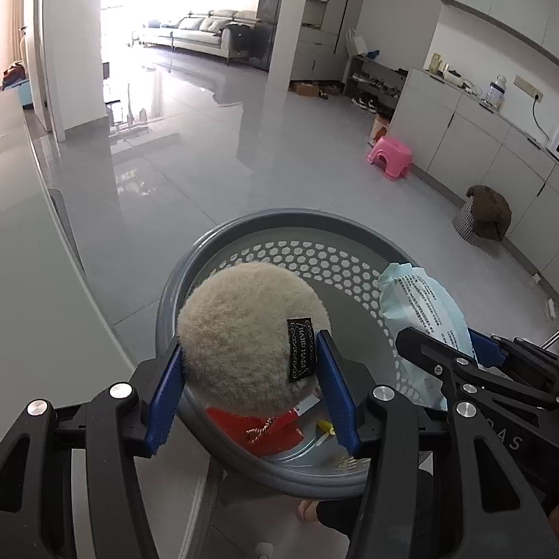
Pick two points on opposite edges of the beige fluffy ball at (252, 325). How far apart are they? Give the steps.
True size ≈ 6.2 cm
Edges: (231, 412), (268, 263)
Apparent size = √((268 − 231)² + (412 − 263)²) = 154 px
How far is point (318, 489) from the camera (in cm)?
13.0
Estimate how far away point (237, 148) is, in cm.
184.3
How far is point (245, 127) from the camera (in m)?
2.090
